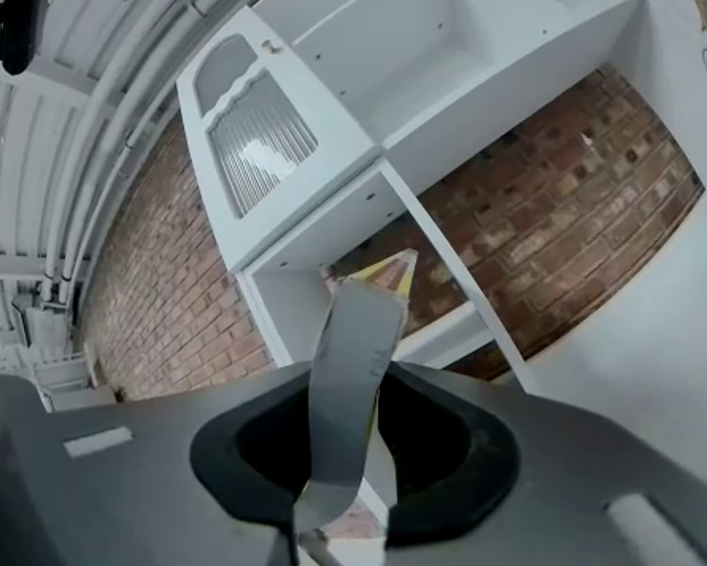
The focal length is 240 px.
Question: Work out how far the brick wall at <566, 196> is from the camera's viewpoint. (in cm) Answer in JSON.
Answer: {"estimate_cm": 42.0}

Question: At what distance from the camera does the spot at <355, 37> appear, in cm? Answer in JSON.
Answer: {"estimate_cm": 34.3}

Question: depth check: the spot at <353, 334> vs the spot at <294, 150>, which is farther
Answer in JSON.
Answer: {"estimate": "spot at <294, 150>"}

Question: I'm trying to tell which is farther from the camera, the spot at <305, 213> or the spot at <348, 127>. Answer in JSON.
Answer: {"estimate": "spot at <305, 213>"}

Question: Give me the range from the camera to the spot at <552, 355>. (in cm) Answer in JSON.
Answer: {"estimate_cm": 40.7}

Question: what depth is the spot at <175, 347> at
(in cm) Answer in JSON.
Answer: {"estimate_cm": 99.7}

